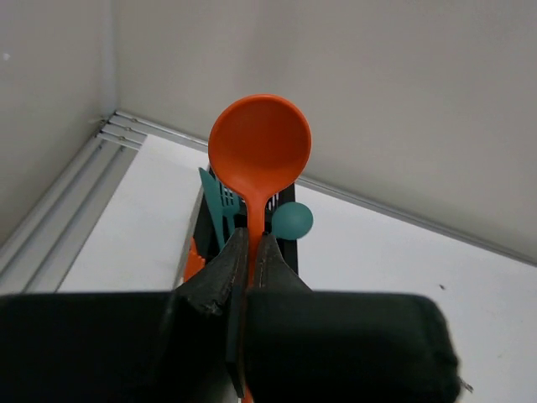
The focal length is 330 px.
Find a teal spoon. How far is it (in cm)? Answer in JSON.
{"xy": [294, 217], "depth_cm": 34.0}
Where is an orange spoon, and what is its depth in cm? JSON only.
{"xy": [260, 140], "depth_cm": 13.5}
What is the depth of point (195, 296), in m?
0.08
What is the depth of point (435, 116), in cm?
56.9
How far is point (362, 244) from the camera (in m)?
0.58
